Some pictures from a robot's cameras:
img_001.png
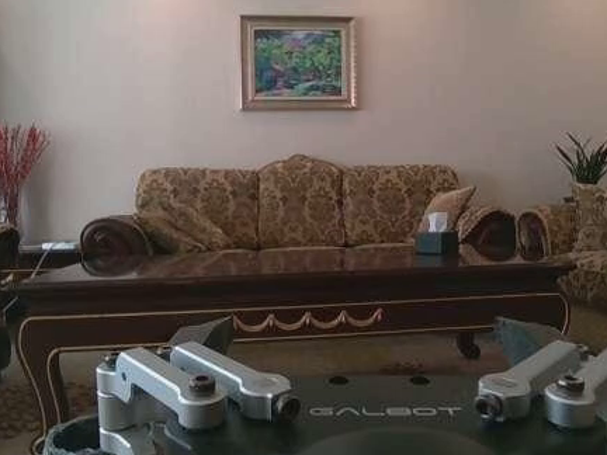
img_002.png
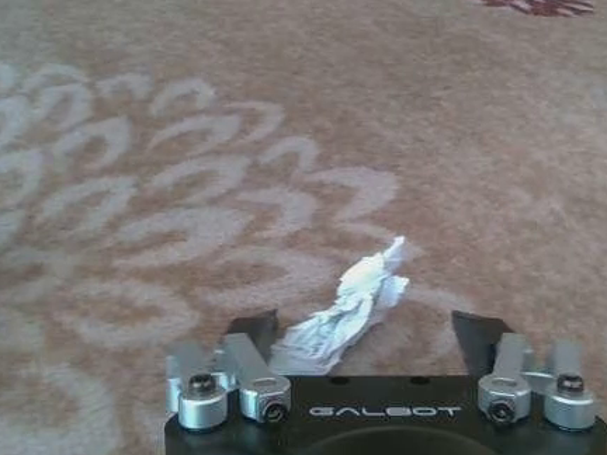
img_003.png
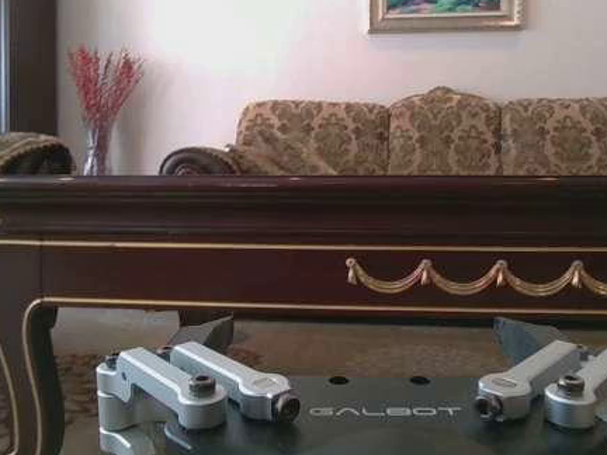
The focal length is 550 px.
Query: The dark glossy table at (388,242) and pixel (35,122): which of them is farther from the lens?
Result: pixel (35,122)
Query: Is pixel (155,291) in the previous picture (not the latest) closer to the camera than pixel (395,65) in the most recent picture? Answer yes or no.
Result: yes
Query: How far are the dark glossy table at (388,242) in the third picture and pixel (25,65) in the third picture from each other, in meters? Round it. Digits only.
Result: 2.8
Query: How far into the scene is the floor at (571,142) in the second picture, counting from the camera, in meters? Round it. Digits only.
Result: 0.4
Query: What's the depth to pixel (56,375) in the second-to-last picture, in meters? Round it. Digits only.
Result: 0.2
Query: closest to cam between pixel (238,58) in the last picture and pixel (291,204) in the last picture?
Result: pixel (291,204) in the last picture
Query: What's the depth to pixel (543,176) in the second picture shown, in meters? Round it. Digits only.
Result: 0.3
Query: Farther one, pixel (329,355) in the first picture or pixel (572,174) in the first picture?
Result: pixel (572,174) in the first picture
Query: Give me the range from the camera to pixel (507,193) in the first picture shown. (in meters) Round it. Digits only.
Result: 3.8
